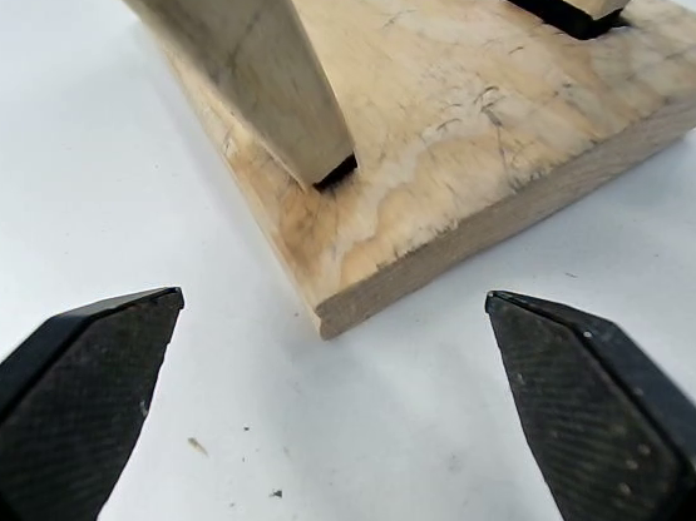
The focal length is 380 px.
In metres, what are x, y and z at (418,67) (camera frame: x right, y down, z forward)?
(0.025, -0.068, 0.139)

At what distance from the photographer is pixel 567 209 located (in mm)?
129

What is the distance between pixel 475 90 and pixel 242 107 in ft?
0.268

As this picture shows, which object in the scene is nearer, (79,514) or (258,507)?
(79,514)

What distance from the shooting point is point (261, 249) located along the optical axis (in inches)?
5.29

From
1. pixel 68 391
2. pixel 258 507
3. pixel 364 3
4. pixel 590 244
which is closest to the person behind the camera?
pixel 68 391

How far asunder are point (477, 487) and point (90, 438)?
8.4 centimetres

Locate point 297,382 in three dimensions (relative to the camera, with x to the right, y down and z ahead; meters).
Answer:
(-0.015, 0.036, 0.108)

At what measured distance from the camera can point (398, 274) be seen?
10.8 centimetres

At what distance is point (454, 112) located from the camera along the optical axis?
124mm

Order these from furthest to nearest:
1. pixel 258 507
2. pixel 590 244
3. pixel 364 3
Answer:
1. pixel 364 3
2. pixel 590 244
3. pixel 258 507

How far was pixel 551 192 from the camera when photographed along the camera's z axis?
11.6 centimetres

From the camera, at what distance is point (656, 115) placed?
114 millimetres

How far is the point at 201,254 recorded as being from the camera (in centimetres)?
13.4

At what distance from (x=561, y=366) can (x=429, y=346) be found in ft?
0.144

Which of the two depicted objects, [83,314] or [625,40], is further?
[625,40]

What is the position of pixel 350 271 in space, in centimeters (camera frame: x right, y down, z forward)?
(0.1, 0.3, 10.2)

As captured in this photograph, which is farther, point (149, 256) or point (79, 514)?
point (149, 256)

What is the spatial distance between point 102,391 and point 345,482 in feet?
0.201

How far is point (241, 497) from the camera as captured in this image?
9.5 cm

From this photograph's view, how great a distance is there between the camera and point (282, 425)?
10.3 centimetres

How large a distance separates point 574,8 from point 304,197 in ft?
0.350

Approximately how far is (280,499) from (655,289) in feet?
0.391
